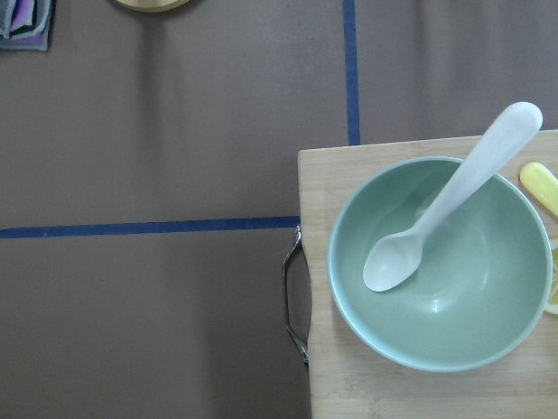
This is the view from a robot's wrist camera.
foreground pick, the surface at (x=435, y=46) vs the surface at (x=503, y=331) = The surface at (x=503, y=331)
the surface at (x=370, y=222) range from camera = 30.6 centimeters
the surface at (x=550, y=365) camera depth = 32.0 centimeters
